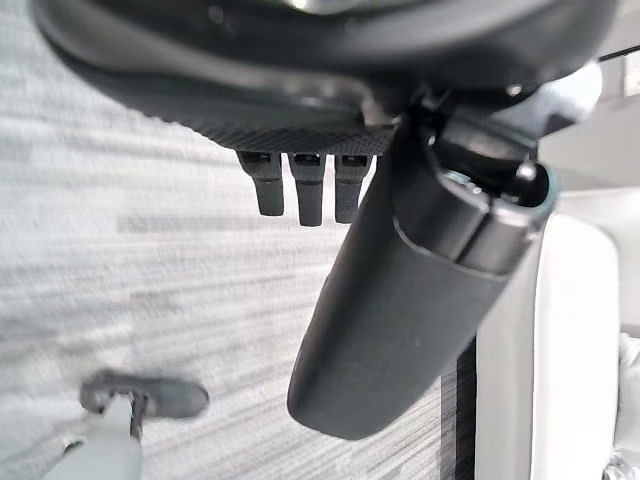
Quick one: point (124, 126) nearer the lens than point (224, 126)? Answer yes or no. No
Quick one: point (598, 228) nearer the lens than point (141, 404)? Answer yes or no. No
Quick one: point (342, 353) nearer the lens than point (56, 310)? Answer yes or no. Yes
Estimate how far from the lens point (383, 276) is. Around 55 millimetres.
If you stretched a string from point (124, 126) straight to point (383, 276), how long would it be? About 632 millimetres.
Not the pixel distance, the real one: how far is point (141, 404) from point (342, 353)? My estimate is 603 millimetres.
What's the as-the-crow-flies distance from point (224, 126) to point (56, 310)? 594 millimetres or so.
